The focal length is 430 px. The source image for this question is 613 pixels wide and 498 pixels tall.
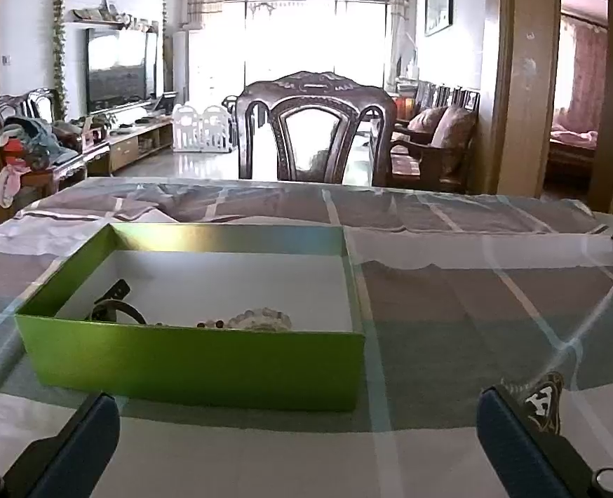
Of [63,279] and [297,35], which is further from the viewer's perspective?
[297,35]

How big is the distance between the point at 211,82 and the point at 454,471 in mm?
6074

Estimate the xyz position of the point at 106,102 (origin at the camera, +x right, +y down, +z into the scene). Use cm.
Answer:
(-222.2, -167.0, 428.6)

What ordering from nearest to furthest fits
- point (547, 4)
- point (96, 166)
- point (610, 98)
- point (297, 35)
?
point (547, 4)
point (610, 98)
point (96, 166)
point (297, 35)

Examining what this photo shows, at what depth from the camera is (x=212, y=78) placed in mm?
5606

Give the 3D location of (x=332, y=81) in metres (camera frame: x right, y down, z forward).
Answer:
(0.075, -0.473, 1.158)

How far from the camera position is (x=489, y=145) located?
2.29 metres

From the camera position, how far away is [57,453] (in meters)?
0.07

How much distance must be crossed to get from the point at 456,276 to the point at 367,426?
298 mm

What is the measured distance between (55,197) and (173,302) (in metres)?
0.56

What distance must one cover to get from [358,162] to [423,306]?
2.580ft

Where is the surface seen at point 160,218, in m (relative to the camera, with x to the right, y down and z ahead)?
(-0.234, -0.050, 0.665)

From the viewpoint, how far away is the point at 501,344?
40.3 cm

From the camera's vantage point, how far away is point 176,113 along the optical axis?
4.92 metres

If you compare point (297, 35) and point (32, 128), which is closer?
point (32, 128)

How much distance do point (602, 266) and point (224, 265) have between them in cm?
58.5

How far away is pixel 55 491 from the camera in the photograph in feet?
0.22

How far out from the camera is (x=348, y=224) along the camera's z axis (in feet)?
2.30

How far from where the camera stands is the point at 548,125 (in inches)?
82.52

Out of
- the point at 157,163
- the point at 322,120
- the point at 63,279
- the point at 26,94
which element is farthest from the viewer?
the point at 157,163

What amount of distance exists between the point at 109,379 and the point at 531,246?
23.86 inches

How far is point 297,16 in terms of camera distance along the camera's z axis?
5262mm
